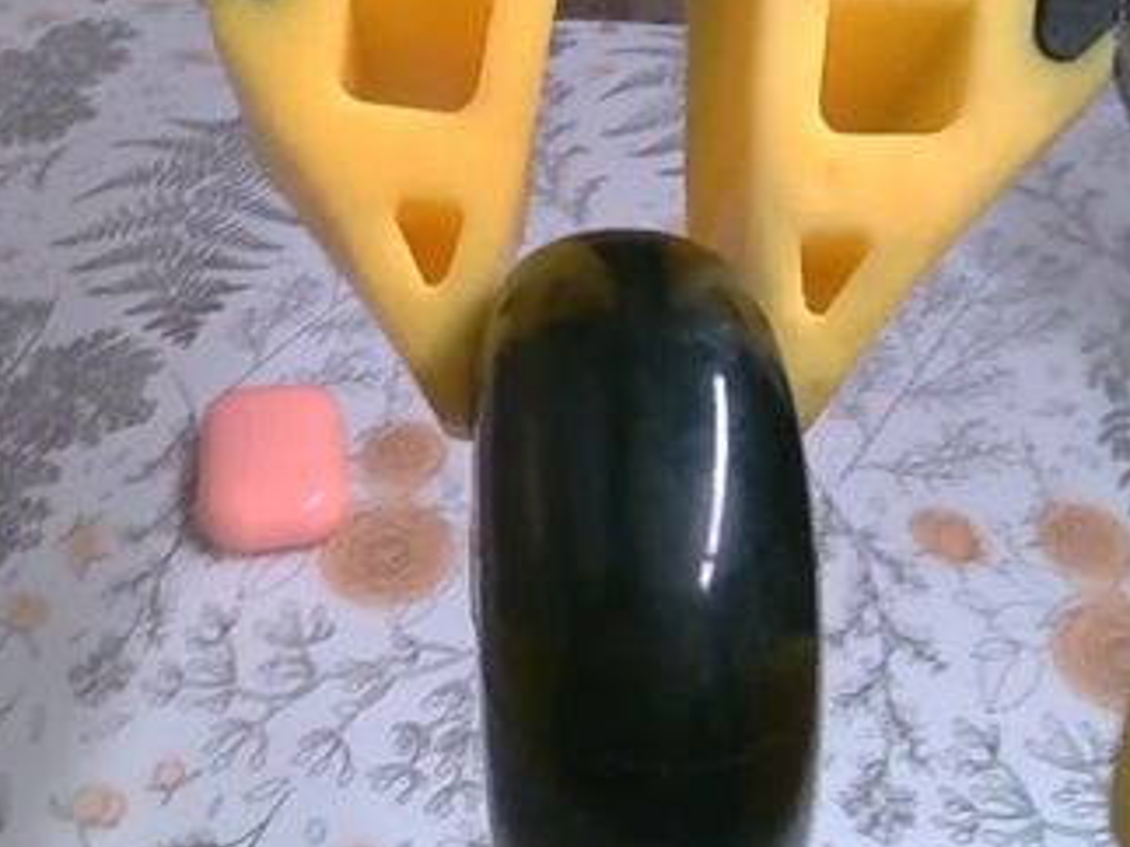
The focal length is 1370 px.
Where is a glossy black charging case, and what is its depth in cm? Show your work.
Pixel: (645, 509)
Endpoints: (477, 600), (816, 600)
Apparent size = 816 − 477 = 339 px
True size ≈ 1.9 cm
Depth = focal length × true size ÷ apparent size = 1370 × 1.9 ÷ 339 = 7.7 cm
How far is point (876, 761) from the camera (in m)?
0.338
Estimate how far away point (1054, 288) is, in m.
0.485
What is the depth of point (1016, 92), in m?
0.097
